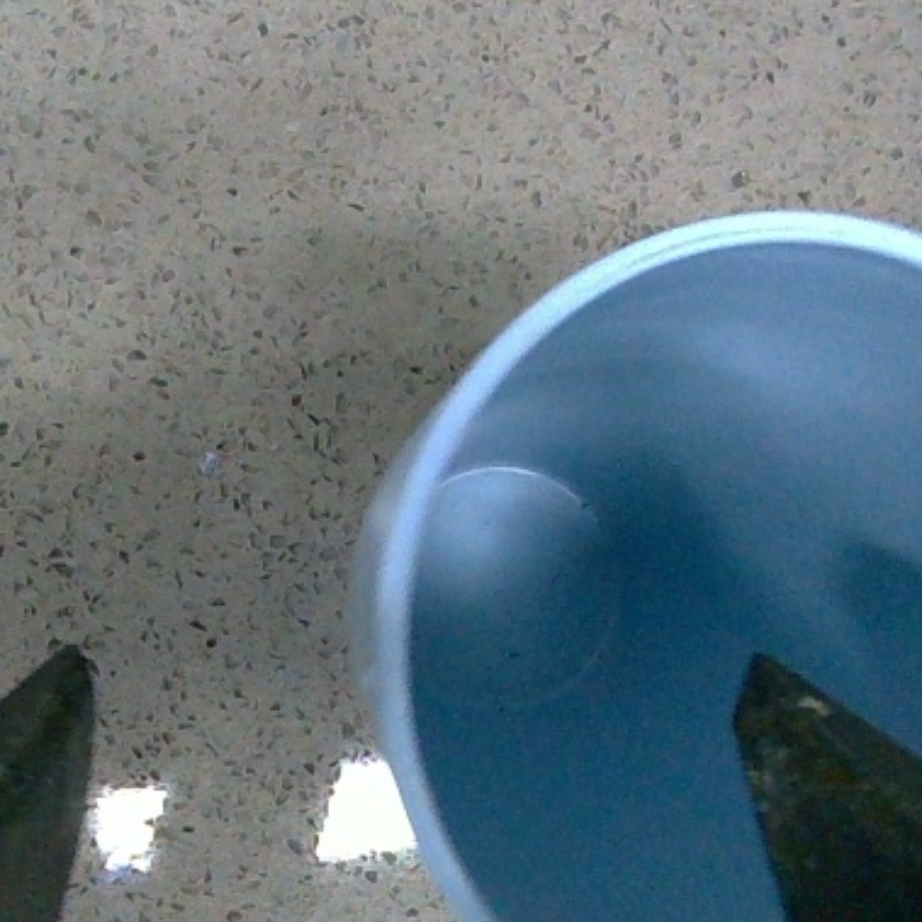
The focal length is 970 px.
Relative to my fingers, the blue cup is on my right.
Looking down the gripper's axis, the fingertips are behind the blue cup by 0.04 metres.
